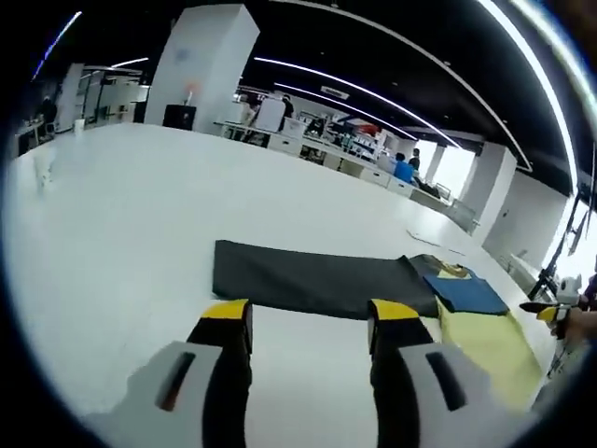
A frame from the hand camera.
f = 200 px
[request] Between point x=405, y=286 and the dark grey rectangular template sheet located at x=312, y=280, which is further from where the shot was taken? Reply in plain English.
[reply] Between the dark grey rectangular template sheet located at x=312, y=280 and point x=405, y=286, the greater distance from the camera belongs to point x=405, y=286.
[request] How far away does point x=334, y=281 sit from the point where this was shot in cm? Roughly is fine. Reply in plain English.
[reply] The distance from the camera to point x=334, y=281 is 24 centimetres.
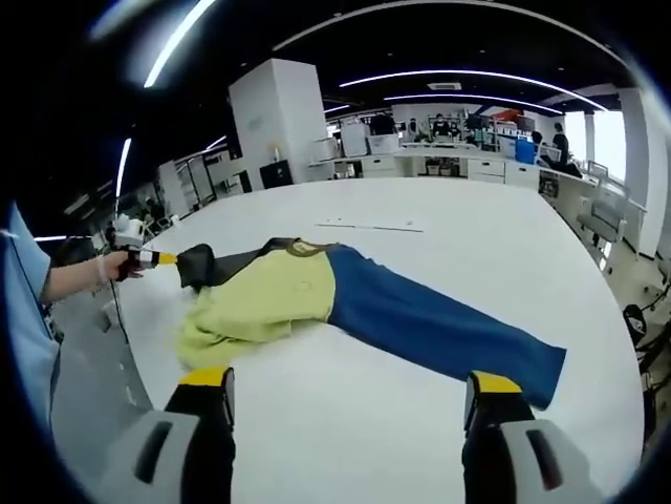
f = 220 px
[request] Between point x=407, y=114 and the white table located at x=493, y=236, which is further from where the shot was taken? Reply in plain English.
[reply] Between the white table located at x=493, y=236 and point x=407, y=114, the greater distance from the camera belongs to point x=407, y=114.
[request] How far away does the long blue sleeve located at x=440, y=331 sit from the point where this was shot in cm? Roughly is fine. Reply in plain English.
[reply] The distance from the camera to the long blue sleeve located at x=440, y=331 is 23 centimetres.
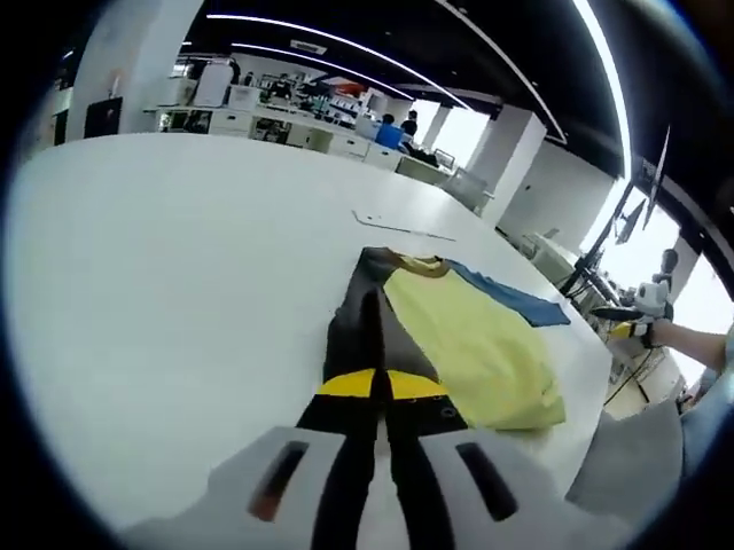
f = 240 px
[request] Between point x=361, y=156 and point x=491, y=272, which is further from where the shot was taken? Reply in plain English.
[reply] Between point x=491, y=272 and point x=361, y=156, the greater distance from the camera belongs to point x=361, y=156.
[request] How far away does point x=270, y=99 sit from the point where this was shot in cm? Roughly is fine. Reply in plain English.
[reply] The distance from the camera to point x=270, y=99 is 420 centimetres.
